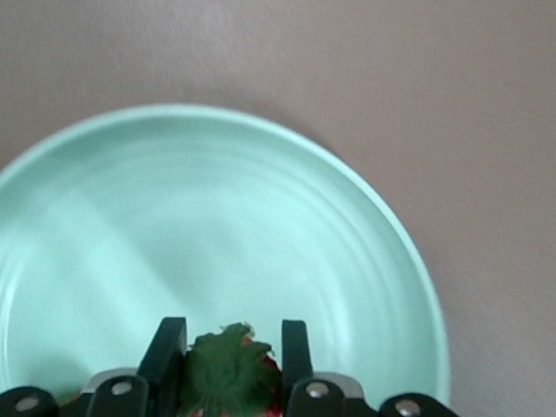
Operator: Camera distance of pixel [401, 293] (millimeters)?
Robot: 206 millimeters
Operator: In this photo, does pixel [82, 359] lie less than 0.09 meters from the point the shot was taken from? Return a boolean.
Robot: false
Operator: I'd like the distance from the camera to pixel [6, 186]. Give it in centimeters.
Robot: 19.0 centimeters
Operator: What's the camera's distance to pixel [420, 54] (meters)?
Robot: 0.212 meters
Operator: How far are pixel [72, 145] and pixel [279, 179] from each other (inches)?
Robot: 3.1 inches
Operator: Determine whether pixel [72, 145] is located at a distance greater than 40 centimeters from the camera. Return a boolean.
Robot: false
